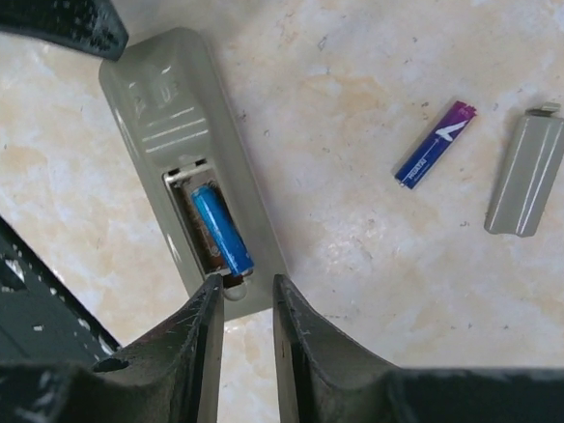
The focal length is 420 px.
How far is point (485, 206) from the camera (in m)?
0.199
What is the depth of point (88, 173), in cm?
20.6
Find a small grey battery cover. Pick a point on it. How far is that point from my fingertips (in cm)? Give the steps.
Where the fingertips would meet: pixel (248, 281), depth ≈ 14.9 cm
Small grey battery cover: pixel (542, 129), depth ≈ 18.1 cm
Ahead = object depth − fingertip depth = 18.1 − 14.9 = 3.2 cm
Right of the fingertips ≈ 12.7 cm
Down from the fingertips ≈ -6.2 cm
Total distance = √(ahead² + right² + down²) = √(3.2² + 12.7² + (-6.2)²) = 14.5 cm
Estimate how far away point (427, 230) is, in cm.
20.3
